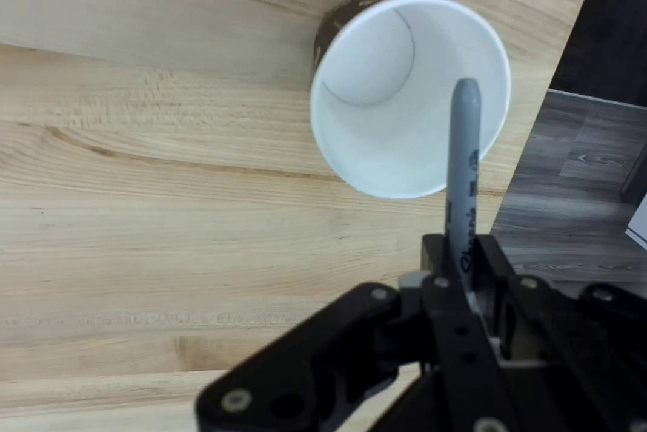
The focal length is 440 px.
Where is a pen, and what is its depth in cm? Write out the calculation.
Pixel: (464, 139)
Endpoints: (447, 182), (477, 184)
Size in pixels = sqrt((477 - 447)^2 + (184 - 182)^2) = 30 px
True size ≈ 1.0 cm
Depth = focal length * true size / size in pixels = 440 * 1.0 / 30 = 14.7 cm
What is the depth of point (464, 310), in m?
0.107
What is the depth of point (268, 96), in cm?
27.8
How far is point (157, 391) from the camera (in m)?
0.386
